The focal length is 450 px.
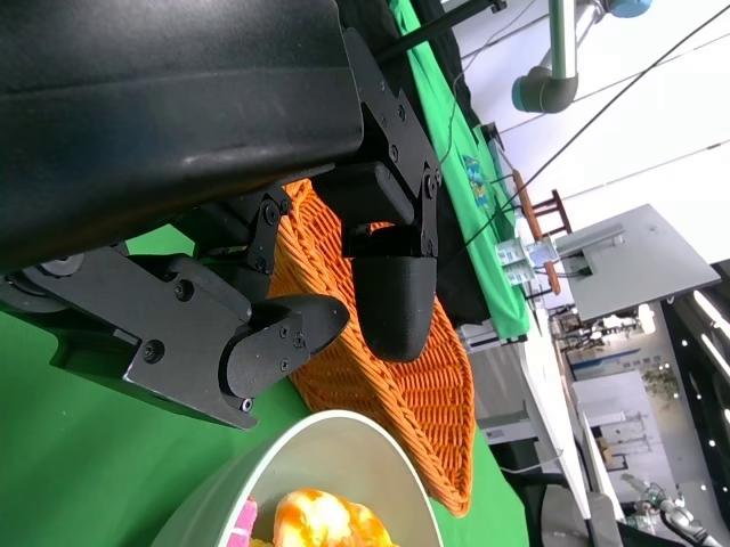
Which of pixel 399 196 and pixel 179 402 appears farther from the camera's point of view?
pixel 399 196

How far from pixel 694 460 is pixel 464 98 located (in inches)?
221.62

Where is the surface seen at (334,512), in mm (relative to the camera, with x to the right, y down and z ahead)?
(-23, 145, 270)

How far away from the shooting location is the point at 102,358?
3.63 inches

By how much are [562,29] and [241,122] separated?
146.1 centimetres

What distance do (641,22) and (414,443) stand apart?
76.13 inches

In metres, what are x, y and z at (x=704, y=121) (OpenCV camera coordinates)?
(1.306, -0.604, 1.733)

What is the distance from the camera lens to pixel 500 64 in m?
1.77

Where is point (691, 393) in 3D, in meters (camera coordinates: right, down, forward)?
(3.626, 1.355, 5.001)

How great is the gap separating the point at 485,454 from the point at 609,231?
1084mm

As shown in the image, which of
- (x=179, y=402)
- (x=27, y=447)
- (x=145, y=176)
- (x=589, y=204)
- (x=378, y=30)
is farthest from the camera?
(x=589, y=204)

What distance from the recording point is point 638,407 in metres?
5.21

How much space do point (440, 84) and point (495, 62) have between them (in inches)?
39.40

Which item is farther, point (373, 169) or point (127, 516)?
point (127, 516)

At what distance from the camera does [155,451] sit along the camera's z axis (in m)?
0.23

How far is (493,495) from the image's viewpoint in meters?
0.68

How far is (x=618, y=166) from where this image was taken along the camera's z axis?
1870 mm

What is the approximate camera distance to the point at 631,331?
5178 mm

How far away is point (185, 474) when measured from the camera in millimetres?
243

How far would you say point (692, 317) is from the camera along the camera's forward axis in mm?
4949

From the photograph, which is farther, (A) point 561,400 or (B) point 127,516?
(A) point 561,400

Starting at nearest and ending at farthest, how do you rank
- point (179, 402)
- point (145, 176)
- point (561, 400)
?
point (145, 176)
point (179, 402)
point (561, 400)

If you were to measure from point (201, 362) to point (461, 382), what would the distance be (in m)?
0.42
